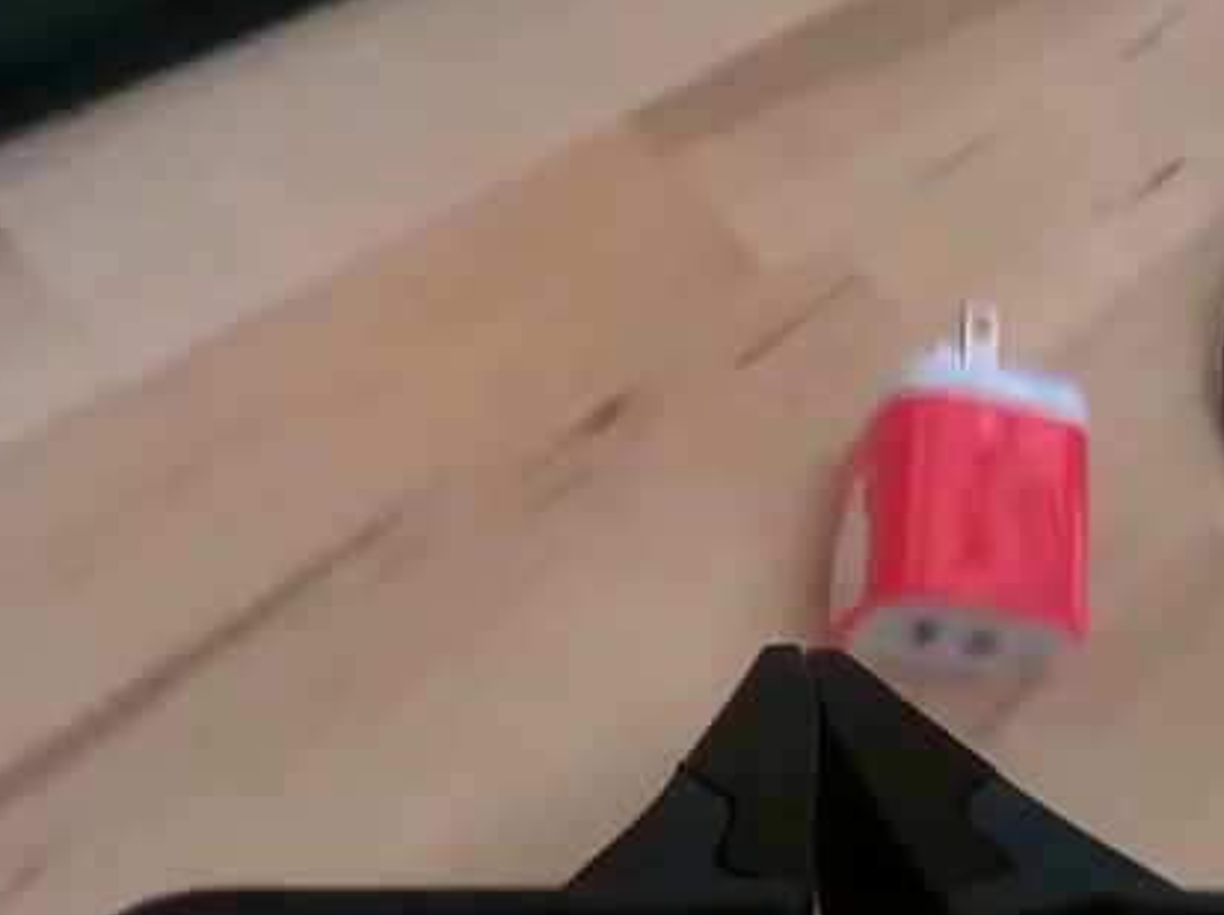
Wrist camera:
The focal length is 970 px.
### Let's figure out how wide the small red charger block is.
a: 4.7 in b: 2.1 in c: 1.4 in d: 3.1 in
c

### How long is the small red charger block, measured along its longest visible side?
a: 3.4 in b: 0.7 in c: 2.0 in d: 1.1 in
c

